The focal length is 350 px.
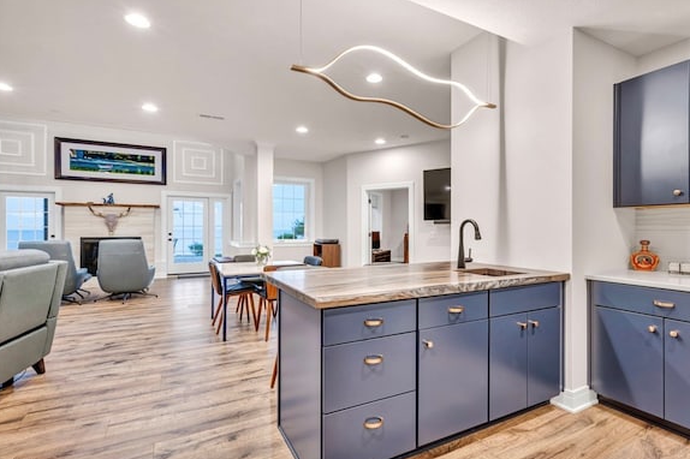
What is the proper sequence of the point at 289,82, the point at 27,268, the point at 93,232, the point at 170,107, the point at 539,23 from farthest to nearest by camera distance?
the point at 93,232
the point at 170,107
the point at 289,82
the point at 27,268
the point at 539,23

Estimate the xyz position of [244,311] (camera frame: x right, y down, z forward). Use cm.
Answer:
(-144, 118, 514)

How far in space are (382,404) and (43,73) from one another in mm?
4478

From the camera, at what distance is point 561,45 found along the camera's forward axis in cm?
227

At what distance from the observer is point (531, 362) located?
2149mm

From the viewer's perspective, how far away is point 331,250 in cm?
780

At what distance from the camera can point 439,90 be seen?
398 centimetres

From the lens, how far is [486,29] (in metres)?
2.27

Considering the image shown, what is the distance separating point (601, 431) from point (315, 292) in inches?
73.9

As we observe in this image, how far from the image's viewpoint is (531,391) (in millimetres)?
2162

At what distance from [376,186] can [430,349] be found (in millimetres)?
5609

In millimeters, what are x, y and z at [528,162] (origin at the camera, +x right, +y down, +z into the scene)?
(1299, -473, 2465)

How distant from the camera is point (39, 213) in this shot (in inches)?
281

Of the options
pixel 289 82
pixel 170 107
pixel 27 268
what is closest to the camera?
pixel 27 268

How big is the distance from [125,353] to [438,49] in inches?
157

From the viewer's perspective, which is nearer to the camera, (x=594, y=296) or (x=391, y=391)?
(x=391, y=391)

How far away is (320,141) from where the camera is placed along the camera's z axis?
6.41m

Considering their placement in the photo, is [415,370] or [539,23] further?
[539,23]

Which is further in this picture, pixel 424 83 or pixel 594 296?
pixel 424 83

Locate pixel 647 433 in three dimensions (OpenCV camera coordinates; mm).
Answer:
(1725, 1161, 1996)

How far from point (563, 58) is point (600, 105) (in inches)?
17.3

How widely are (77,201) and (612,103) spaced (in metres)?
8.87

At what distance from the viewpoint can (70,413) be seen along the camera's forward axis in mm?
2325
